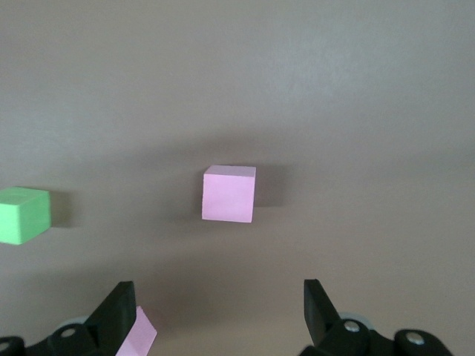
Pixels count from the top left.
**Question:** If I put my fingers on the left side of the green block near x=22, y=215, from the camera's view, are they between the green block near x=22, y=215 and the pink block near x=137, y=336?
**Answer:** No

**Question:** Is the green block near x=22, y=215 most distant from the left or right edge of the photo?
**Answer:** Right

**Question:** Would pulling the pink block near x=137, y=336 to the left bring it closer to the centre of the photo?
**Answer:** No

